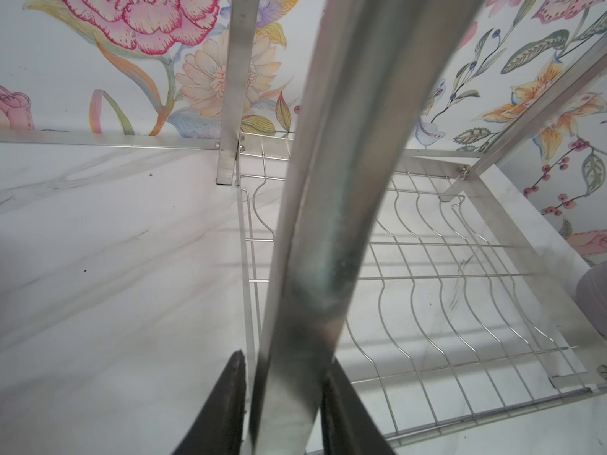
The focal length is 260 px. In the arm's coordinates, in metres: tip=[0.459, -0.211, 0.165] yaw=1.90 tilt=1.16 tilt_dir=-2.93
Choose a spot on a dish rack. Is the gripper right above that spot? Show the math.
Dish rack: pixel (453, 353)
Going straight down, the gripper lands at: (281, 368)
Offset right in the image ≈ 0.238 m
Offset up in the image ≈ 0.049 m
Image right, in the arm's axes = (cos(yaw), sin(yaw)) = (cos(1.90), sin(1.90)) = (-0.323, 0.946)
Image up, in the arm's axes = (-sin(yaw), cos(yaw)) = (-0.946, -0.323)
Move = offset right × image right + offset up × image up = 0.238 × (-0.323, 0.946) + 0.049 × (-0.946, -0.323) = (-0.123, 0.209) m
Goal = tip + move = (0.459, -0.211) + (-0.123, 0.209) = (0.336, -0.002) m
Length of the move = √((-0.123)² + 0.209²) = 0.243 m
Lined up (within 0.02 m)? 0.243 ≥ 0.02, so no
